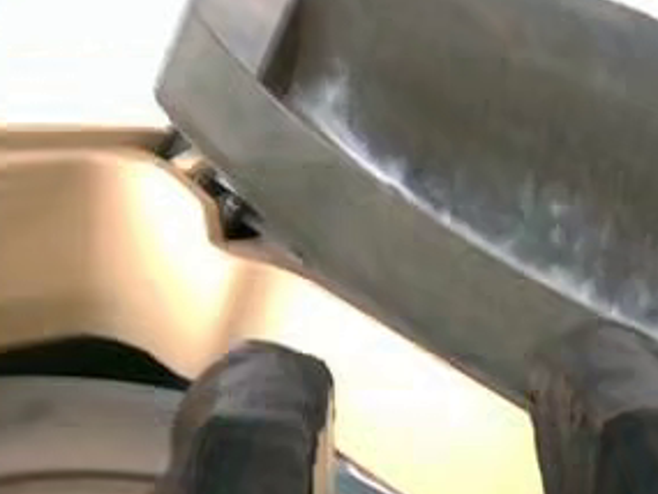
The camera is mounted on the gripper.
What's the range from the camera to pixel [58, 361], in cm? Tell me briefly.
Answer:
In this image, the depth of pixel [58, 361] is roughly 43.6 cm.
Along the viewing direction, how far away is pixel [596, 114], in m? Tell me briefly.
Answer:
Looking through the camera, pixel [596, 114] is about 0.361 m away.
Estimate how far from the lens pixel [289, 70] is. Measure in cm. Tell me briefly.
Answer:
In this image, the depth of pixel [289, 70] is roughly 42.2 cm.
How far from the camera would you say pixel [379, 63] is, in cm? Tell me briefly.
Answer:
The z-distance from the camera to pixel [379, 63] is 40.5 cm.
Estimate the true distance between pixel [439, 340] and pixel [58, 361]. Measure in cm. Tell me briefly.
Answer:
Taking depth into account, pixel [439, 340] and pixel [58, 361] are 18.3 cm apart.
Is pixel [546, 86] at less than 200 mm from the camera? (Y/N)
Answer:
N
